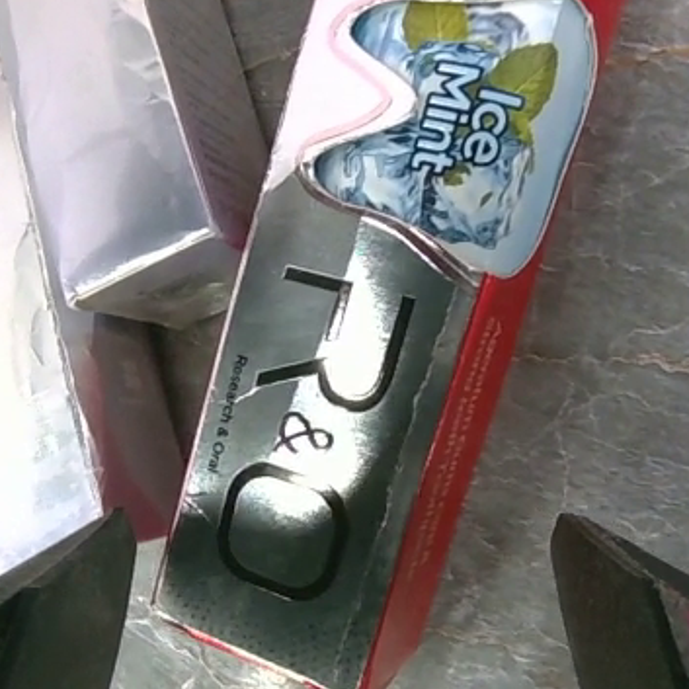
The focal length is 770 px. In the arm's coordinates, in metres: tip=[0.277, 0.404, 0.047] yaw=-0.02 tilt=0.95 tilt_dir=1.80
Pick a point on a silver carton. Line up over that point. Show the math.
Silver carton: at (141, 139)
Where the gripper would land: (341, 535)
Error right in the picture: about -0.035 m
Error up in the picture: about 0.076 m
Picture right, in the arm's axes = (cos(yaw), sin(yaw)) = (cos(-0.02), sin(-0.02)) = (1.000, -0.020)
Picture up, in the arm's axes = (-sin(yaw), cos(yaw)) = (0.020, 1.000)
Move = error right * picture right + error up * picture up = -0.035 * (1.000, -0.020) + 0.076 * (0.020, 1.000) = (-0.033, 0.077) m
New position = tip + move = (0.277, 0.404) + (-0.033, 0.077) = (0.244, 0.481) m
Length of the move = sqrt((-0.033)^2 + 0.077^2) = 0.084 m
Lined up before the move (within 0.02 m)? 0.084 >= 0.02, so no
